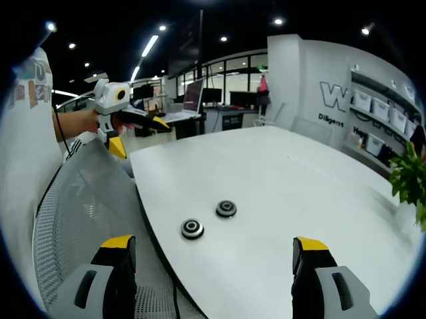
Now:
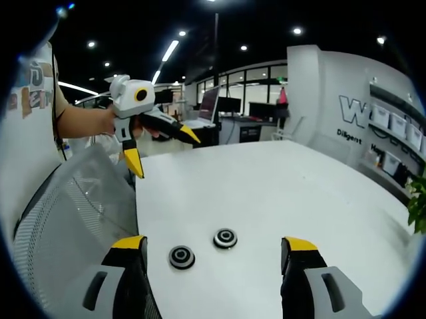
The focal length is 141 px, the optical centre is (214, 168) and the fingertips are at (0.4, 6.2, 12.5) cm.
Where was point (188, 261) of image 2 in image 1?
[198, 231]
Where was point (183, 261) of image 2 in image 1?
[194, 231]
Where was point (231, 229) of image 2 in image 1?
[230, 201]
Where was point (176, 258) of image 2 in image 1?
[187, 229]
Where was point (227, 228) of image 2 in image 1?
[227, 200]
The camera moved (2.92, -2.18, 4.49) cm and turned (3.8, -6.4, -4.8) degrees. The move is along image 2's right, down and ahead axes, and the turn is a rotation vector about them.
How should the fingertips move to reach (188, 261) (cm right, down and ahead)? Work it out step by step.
In image 1: (198, 231)
Lens distortion: too large to triangulate
Depth by eye ≈ 18.6 cm
Right of the camera ≈ -4.3 cm
Down from the camera ≈ 14.9 cm
From the fingertips = (right, down, depth) - fingertips = (-4.3, 14.9, 18.6) - (0.4, 6.2, 12.5) = (-4.7, 8.7, 6.1) cm
Between the fingers? no
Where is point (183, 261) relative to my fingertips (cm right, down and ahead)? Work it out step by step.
In image 1: (194, 231)
Lens distortion: too large to triangulate
Depth by eye ≈ 18.4 cm
Right of the camera ≈ -5.0 cm
Down from the camera ≈ 14.8 cm
From the fingertips = (right, down, depth) - fingertips = (-5.0, 14.8, 18.4) - (0.4, 6.2, 12.5) = (-5.4, 8.6, 5.9) cm
Between the fingers? no
